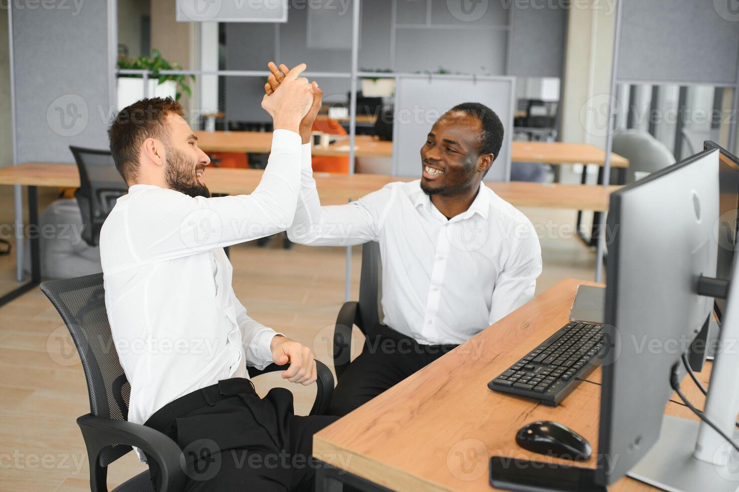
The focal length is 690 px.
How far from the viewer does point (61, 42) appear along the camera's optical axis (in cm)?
386

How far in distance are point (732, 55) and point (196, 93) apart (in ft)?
22.5

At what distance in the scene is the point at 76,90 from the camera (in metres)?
3.89

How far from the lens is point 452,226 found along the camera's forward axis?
6.17 feet

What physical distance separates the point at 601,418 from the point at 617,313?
0.12 meters

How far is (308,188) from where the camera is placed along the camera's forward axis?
169cm

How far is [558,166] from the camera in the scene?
7.99 m

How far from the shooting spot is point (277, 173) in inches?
52.2

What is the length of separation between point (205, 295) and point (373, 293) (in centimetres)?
69

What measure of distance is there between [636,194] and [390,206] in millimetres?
1281

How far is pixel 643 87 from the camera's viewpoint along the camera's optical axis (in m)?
7.61

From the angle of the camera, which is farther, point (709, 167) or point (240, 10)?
point (240, 10)

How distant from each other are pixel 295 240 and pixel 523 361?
30.6 inches

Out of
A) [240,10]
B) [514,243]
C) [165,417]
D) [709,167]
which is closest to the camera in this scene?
[709,167]

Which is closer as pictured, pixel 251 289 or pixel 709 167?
pixel 709 167

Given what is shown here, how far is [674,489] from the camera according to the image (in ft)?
2.97

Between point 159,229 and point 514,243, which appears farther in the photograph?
point 514,243

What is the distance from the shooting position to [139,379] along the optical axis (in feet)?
4.18

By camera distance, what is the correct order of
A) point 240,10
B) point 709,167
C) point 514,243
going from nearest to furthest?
point 709,167 → point 514,243 → point 240,10

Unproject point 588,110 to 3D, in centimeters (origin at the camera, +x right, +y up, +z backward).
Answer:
(268, 167, -850)

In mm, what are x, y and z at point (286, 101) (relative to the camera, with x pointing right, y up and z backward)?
(-164, 285, -1363)

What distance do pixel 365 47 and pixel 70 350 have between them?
6854mm

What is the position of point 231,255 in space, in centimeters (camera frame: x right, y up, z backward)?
(-95, -7, -477)
